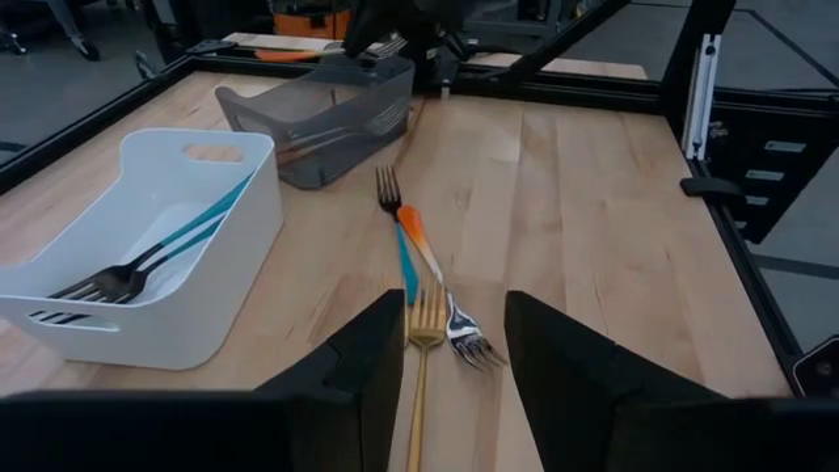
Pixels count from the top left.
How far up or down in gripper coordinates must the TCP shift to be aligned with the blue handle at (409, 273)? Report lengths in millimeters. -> down: 95
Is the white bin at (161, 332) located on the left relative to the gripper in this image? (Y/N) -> Y
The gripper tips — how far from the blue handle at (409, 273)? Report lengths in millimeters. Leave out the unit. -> 255
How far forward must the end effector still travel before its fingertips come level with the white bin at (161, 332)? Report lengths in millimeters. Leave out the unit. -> 126
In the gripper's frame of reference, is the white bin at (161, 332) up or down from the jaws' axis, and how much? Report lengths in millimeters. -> down: 86
